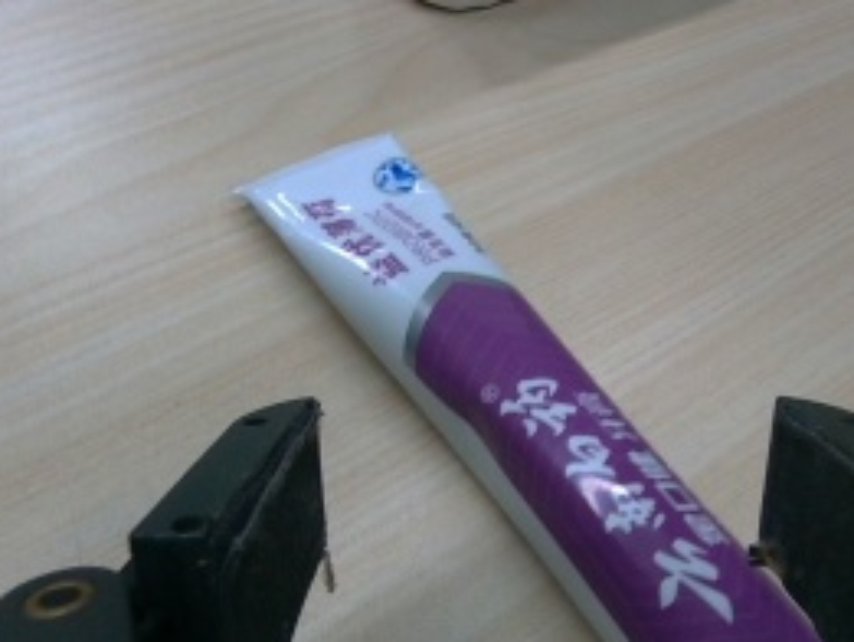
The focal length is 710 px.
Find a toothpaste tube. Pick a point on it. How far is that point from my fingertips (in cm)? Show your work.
Where the fingertips would meet: at (548, 440), depth ≈ 11.4 cm
Toothpaste tube: at (701, 627), depth ≈ 11.1 cm
Forward = object depth - fingertip depth = 11.1 - 11.4 = -0.3 cm
Right of the fingertips ≈ 2.4 cm
Down from the fingertips ≈ 2.9 cm
Straight-line distance = √(forward² + right² + down²) = √((-0.3)² + 2.4² + 2.9²) = 3.8 cm
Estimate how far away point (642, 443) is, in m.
0.133
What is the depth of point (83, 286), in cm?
16.5
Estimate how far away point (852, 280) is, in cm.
19.2
